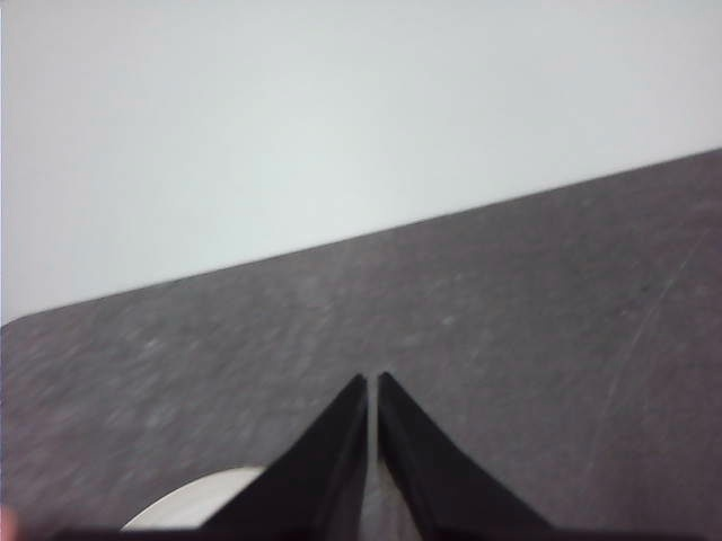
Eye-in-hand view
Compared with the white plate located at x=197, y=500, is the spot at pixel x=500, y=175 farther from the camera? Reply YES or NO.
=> YES
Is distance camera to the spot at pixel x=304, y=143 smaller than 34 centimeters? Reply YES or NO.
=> NO
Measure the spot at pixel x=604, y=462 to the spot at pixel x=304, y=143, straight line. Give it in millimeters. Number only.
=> 556
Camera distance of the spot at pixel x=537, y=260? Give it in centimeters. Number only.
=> 58.0
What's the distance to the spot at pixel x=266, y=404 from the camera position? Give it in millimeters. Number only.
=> 507
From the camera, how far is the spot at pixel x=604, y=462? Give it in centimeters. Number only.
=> 34.1
